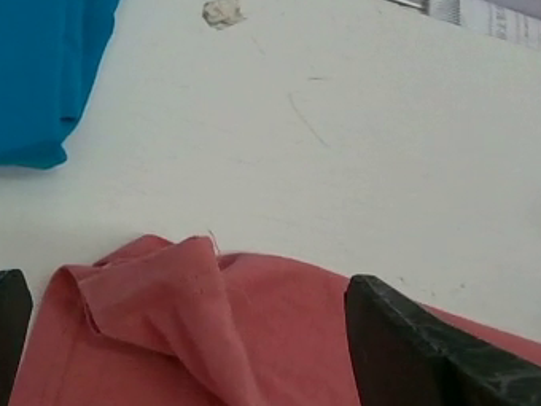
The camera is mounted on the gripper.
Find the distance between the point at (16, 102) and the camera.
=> 26.9 cm.
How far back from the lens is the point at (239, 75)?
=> 36.4 cm.
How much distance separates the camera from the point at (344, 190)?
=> 35.4 cm.
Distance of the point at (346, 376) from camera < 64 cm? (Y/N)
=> Y.
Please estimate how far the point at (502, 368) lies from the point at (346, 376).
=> 21.7 cm.
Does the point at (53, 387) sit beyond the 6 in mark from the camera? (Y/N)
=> Y.
